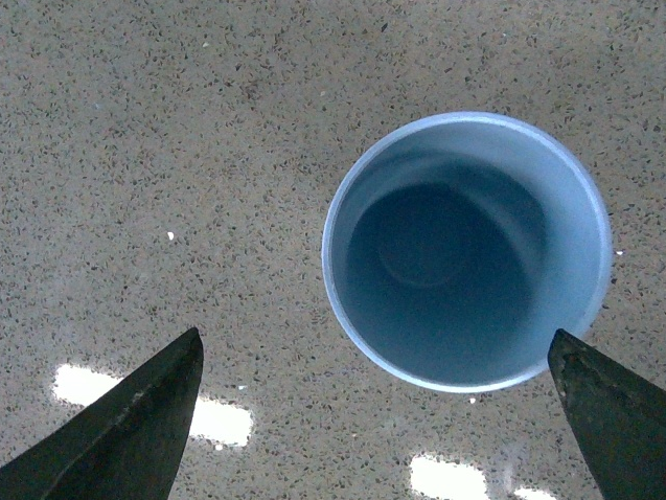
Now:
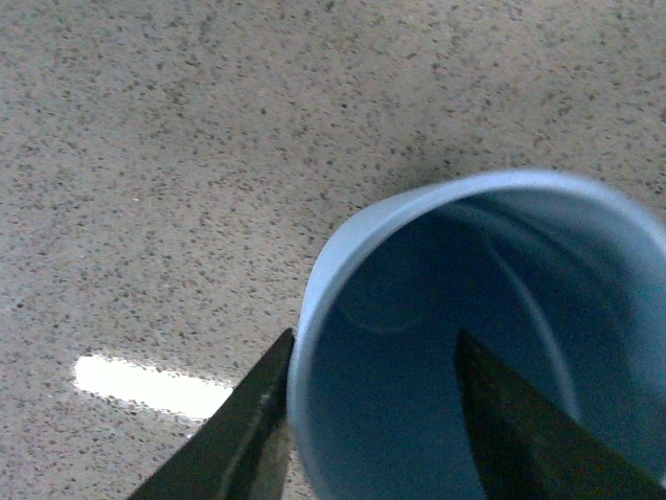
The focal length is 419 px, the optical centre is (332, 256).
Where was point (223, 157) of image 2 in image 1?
[287, 145]
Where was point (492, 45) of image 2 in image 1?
[513, 65]
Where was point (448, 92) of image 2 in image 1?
[476, 100]
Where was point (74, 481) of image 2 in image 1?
hidden
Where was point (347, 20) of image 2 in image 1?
[397, 39]
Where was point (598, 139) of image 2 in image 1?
[596, 142]
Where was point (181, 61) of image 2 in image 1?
[256, 64]
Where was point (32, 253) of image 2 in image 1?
[110, 222]
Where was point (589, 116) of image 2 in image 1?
[588, 124]
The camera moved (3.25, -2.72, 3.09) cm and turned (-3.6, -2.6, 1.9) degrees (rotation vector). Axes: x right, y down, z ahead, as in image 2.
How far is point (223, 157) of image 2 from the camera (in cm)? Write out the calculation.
In image 1: (287, 145)
Lens distortion: small
Corrected for the turn = (287, 145) rotated by (3.6, 2.6, -1.9) degrees = (301, 118)
Disparity in x = 301 − 223 = 78 px
Pixels from centre = 301 − 332 = -31 px
Depth = (focal length × move right − pixels from centre × move ahead) / disparity = (419 × 3.25 − (-31) × 3.09) / 78 = (1361.75 − (-95.79)) / 78 = 1457.54 / 78 = 18.7 cm
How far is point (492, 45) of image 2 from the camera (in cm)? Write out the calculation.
In image 1: (513, 65)
Lens distortion: small
Corrected for the turn = (513, 65) rotated by (3.6, 2.6, -1.9) degrees = (535, 21)
Disparity in x = 535 − 492 = 43 px
Pixels from centre = 535 − 332 = 203 px
Depth = (focal length × move right − pixels from centre × move ahead) / disparity = (419 × 3.25 − 203 × 3.09) / 43 = (1361.75 − 627.27) / 43 = 734.48 / 43 = 17.1 cm
